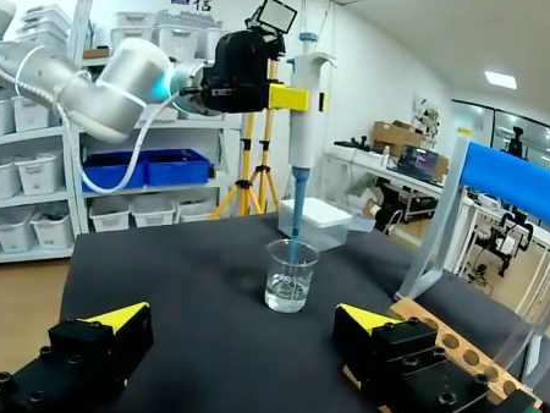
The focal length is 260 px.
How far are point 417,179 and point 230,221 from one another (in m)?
1.754

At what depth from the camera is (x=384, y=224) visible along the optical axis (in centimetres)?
159.8

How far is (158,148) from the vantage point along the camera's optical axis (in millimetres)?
1942

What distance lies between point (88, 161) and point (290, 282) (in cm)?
183.6

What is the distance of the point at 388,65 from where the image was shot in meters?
3.059

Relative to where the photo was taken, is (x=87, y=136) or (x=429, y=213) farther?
(x=429, y=213)

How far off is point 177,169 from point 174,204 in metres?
0.375

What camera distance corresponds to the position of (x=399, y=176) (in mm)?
1858

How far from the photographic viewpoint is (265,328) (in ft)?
0.970

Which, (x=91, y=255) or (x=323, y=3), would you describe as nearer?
(x=91, y=255)

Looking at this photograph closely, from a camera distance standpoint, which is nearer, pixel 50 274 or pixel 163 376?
pixel 163 376

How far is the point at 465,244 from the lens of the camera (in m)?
1.519

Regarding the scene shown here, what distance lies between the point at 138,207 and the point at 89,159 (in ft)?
1.767

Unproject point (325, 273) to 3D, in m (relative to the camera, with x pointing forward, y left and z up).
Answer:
(0.430, -0.089, -0.114)

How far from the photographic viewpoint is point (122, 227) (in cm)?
154.9

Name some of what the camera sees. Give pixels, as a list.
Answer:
- beaker [290,276]

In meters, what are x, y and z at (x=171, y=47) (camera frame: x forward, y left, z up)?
(1.326, 0.625, 1.036)

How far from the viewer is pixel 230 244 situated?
0.488m
